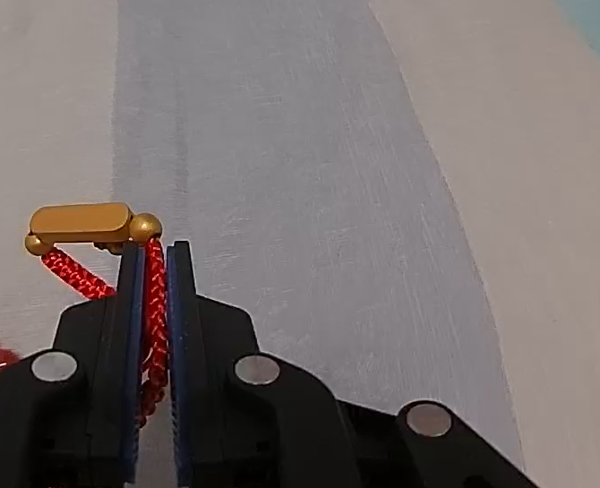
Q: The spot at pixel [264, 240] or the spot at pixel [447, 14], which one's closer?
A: spot at pixel [264, 240]
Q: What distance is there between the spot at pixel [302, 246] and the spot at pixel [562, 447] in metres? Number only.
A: 0.141
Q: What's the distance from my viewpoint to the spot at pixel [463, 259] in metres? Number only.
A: 0.229
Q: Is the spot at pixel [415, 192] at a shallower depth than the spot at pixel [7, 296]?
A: No.
